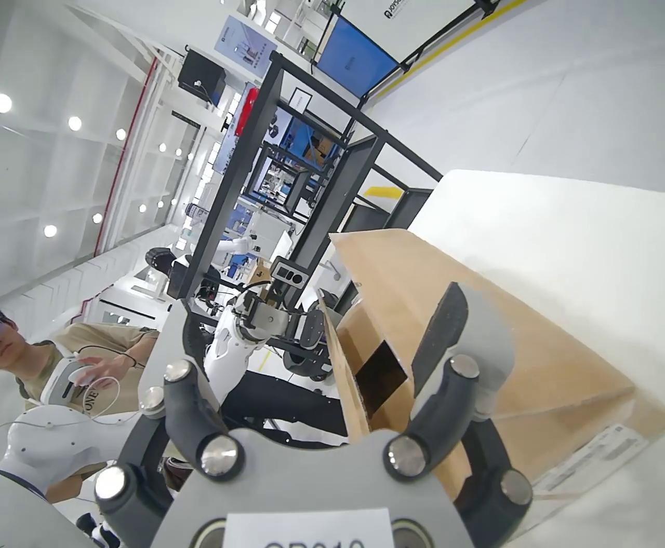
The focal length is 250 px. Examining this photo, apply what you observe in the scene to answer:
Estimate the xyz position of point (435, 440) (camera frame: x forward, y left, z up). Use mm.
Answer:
(60, -25, -40)

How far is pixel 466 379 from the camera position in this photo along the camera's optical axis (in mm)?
69

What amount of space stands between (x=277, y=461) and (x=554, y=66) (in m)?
1.708

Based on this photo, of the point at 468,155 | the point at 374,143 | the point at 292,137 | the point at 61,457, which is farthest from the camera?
the point at 292,137

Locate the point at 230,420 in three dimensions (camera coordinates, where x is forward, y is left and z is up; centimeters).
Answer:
(77.5, 30.6, -45.0)

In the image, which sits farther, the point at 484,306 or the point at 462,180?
the point at 462,180

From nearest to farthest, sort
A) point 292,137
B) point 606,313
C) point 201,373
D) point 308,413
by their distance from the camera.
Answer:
point 201,373
point 606,313
point 308,413
point 292,137

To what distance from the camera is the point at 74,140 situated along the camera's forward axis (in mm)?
3284

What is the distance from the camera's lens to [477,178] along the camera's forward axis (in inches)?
20.17

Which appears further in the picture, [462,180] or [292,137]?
[292,137]

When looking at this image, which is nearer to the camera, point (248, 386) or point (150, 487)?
point (150, 487)

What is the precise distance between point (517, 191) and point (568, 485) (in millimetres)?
408

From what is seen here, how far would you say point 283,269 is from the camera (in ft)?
1.390

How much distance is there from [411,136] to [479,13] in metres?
1.017

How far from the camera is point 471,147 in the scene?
4.209ft

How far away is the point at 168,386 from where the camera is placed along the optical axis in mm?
73

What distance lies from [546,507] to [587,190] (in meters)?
0.384

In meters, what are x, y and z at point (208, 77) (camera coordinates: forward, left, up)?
(2.632, 1.355, 2.211)

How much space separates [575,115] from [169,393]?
1417mm

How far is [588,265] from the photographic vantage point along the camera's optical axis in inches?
11.36

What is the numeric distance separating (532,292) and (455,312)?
1.135ft

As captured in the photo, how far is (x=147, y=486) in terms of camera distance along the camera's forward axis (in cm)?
6.0

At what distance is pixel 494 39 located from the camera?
142.2 centimetres
